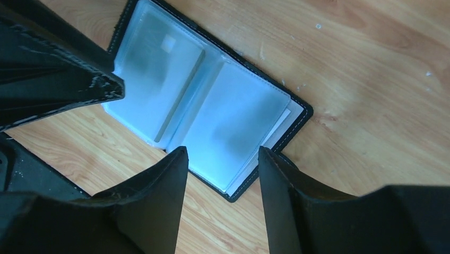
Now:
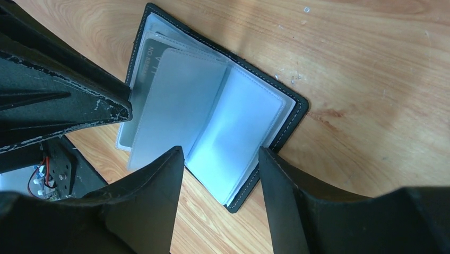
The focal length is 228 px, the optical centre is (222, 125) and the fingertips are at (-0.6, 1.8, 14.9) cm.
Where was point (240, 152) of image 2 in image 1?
[242, 147]
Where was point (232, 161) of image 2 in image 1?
[233, 155]
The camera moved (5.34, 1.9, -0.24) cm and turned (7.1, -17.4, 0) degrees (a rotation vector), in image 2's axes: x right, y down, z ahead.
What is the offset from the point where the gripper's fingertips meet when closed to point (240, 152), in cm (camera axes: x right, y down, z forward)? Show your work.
In image 1: (242, 147)
Lens distortion: small
With the camera's turn undone = (242, 147) rotated by (-7.1, 17.4, 0) degrees = (317, 179)
Shift in x = 317 − 240 = 77 px
Pixels from centre = 317 − 222 = 95 px
Depth = (focal length × move right − pixels from centre × move ahead) / shift = (228 × 5.34 − 95 × (-0.24)) / 77 = (1217.52 − (-22.8)) / 77 = 1240.32 / 77 = 16.1 cm
Right of the camera = (x − centre x) × depth / focal length = (240 − 222) × 16.1 / 228 = 1.3 cm
Down from the camera = (y − centre y) × depth / focal length = (152 − 125) × 16.1 / 228 = 1.9 cm
From the fingertips = (right, down, depth) − fingertips = (1.3, 1.9, 16.1) − (-0.6, 1.8, 14.9) = (1.9, 0.1, 1.2) cm
Would the fingertips close on that exact spot? maybe
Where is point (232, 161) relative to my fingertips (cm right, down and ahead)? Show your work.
In image 1: (233, 155)
Lens distortion: small
With the camera's turn undone = (233, 155) rotated by (-7.1, 17.4, 0) degrees = (307, 188)
Shift in x = 307 − 232 = 75 px
Pixels from centre = 307 − 222 = 85 px
Depth = (focal length × move right − pixels from centre × move ahead) / shift = (228 × 5.34 − 85 × (-0.24)) / 75 = (1217.52 − (-20.4)) / 75 = 1237.92 / 75 = 16.5 cm
Right of the camera = (x − centre x) × depth / focal length = (232 − 222) × 16.5 / 228 = 0.7 cm
Down from the camera = (y − centre y) × depth / focal length = (161 − 125) × 16.5 / 228 = 2.6 cm
From the fingertips = (right, down, depth) − fingertips = (0.7, 2.6, 16.5) − (-0.6, 1.8, 14.9) = (1.3, 0.8, 1.6) cm
Would the fingertips close on that exact spot? maybe
